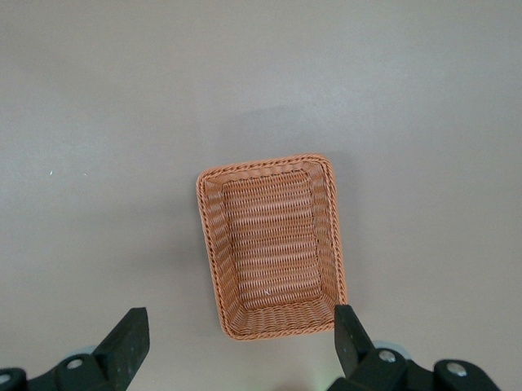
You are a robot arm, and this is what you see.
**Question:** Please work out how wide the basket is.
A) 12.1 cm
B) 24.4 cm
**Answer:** B

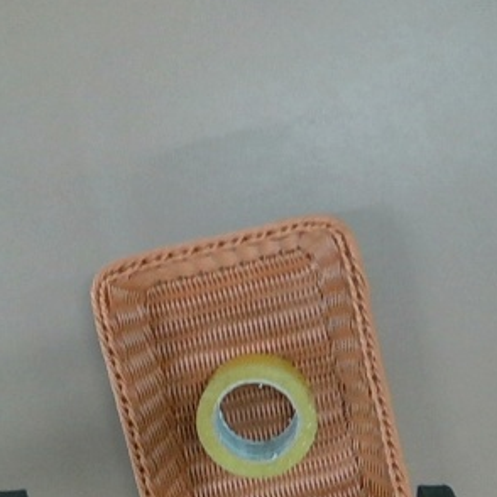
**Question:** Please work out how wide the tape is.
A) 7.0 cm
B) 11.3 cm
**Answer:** B

